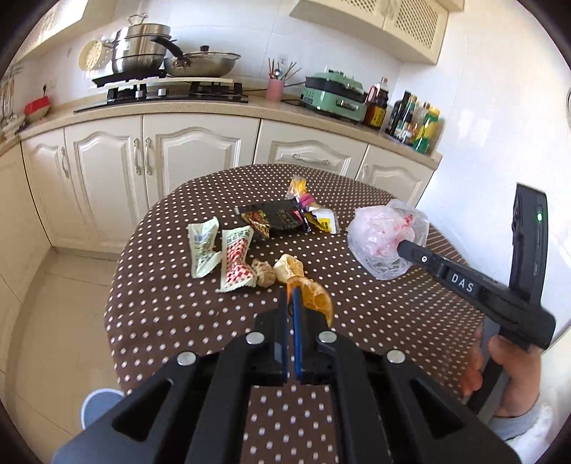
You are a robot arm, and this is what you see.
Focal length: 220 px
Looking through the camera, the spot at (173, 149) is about 63.8 centimeters away.
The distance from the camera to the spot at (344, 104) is 72.6 centimeters.
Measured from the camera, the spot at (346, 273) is 24.7 centimeters away.
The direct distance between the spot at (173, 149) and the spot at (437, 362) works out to 84.6 centimeters.
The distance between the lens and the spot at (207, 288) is 18.9 centimeters.
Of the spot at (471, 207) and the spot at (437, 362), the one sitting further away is the spot at (471, 207).
